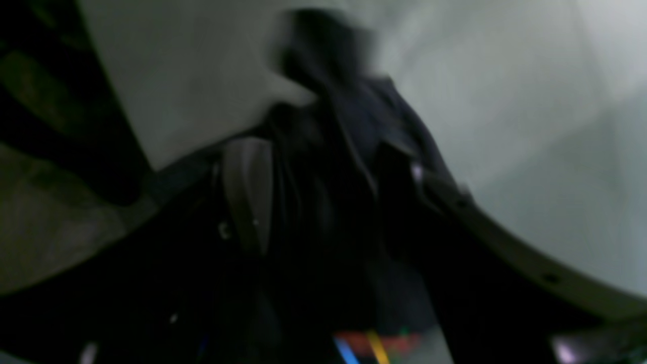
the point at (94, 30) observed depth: 0.24 meters
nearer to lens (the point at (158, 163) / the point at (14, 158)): The point at (158, 163)
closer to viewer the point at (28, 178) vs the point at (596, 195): The point at (596, 195)
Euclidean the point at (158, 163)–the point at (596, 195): 0.36 meters
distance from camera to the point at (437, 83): 0.24 meters
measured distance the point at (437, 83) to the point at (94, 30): 0.30 meters
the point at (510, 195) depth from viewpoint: 0.22 meters
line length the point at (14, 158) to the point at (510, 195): 1.48 meters
